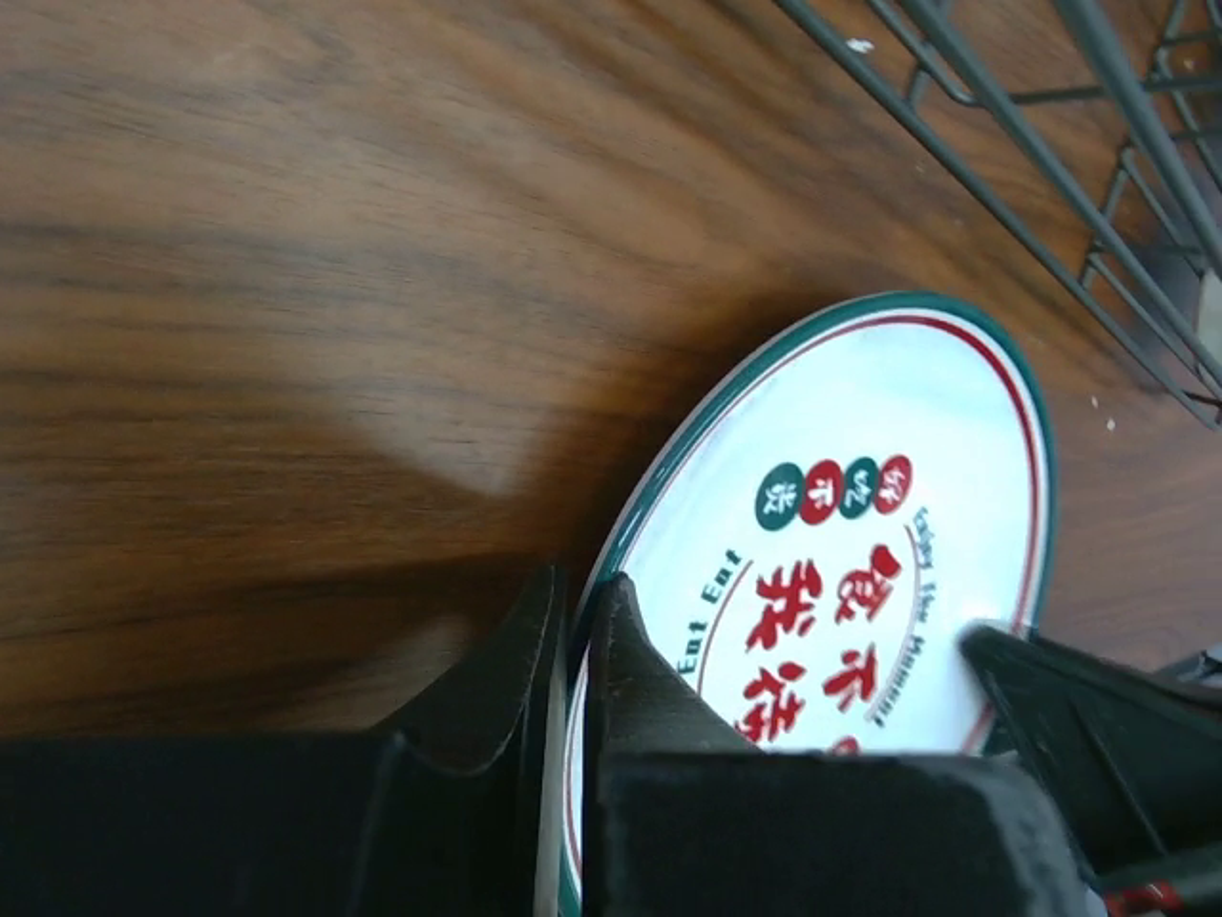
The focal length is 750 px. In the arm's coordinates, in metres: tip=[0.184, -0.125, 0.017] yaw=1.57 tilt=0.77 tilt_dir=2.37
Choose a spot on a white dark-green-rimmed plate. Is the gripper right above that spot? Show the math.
White dark-green-rimmed plate: pixel (850, 505)
Where the gripper would land: (546, 560)
Gap right in the image ≈ 0.087 m
Gap up in the image ≈ -0.003 m
Image right, in the arm's axes = (cos(yaw), sin(yaw)) = (cos(1.57), sin(1.57)) = (0.001, 1.000)
Image up, in the arm's axes = (-sin(yaw), cos(yaw)) = (-1.000, 0.001)
Move = gap right · image right + gap up · image up = 0.087 · (0.001, 1.000) + (-0.003) · (-1.000, 0.001) = (0.003, 0.087) m
Goal = tip + move = (0.184, -0.125) + (0.003, 0.087) = (0.187, -0.038) m
Distance to move = √(0.003² + 0.087²) = 0.087 m
Lined up (within 0.02 m)? 0.087 ≥ 0.02, so no
